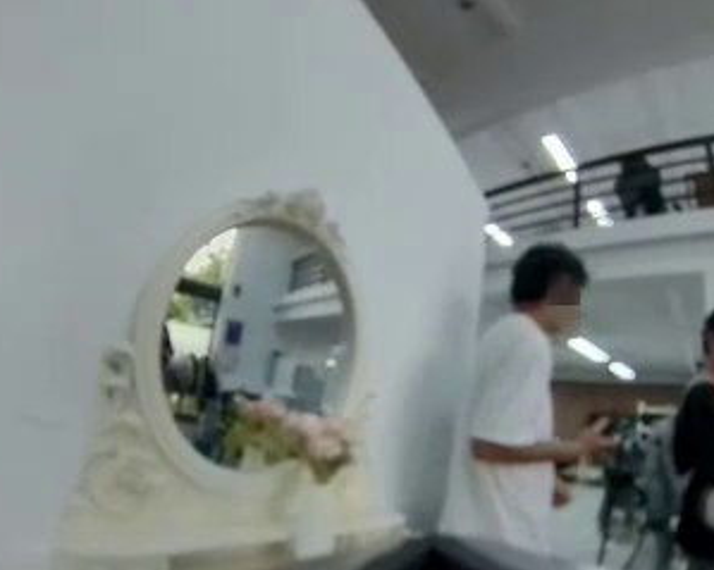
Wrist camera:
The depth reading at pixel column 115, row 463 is 56.3cm.
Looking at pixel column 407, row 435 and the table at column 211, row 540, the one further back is pixel column 407, row 435.
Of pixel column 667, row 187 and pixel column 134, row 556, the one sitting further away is pixel column 667, row 187.
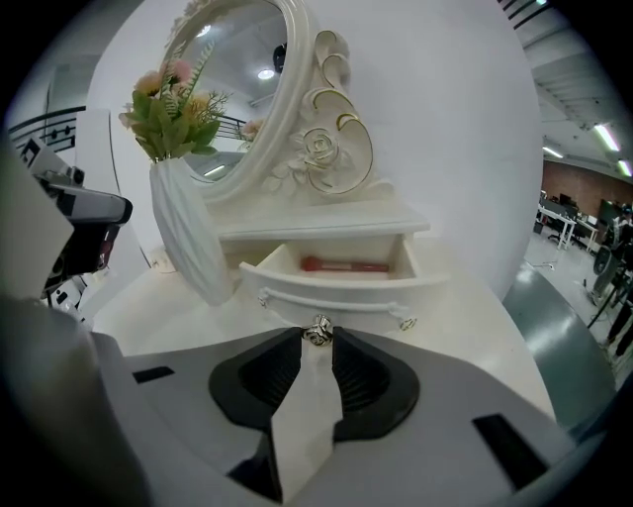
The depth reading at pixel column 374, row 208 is 20.3cm.
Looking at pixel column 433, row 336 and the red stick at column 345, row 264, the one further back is the red stick at column 345, row 264.
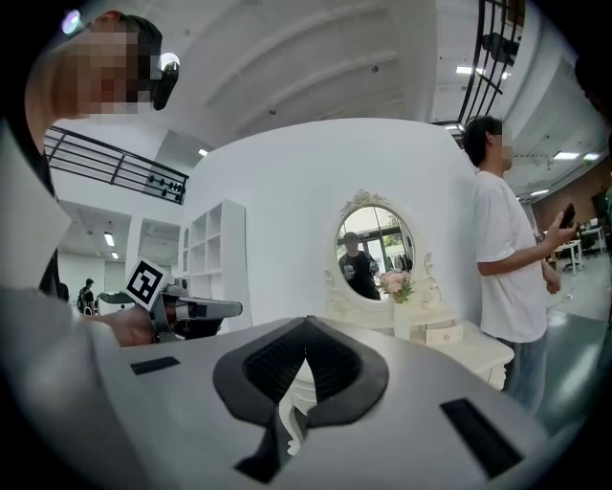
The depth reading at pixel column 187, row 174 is 283.1cm.
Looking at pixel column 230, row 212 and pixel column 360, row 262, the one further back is pixel column 230, row 212.
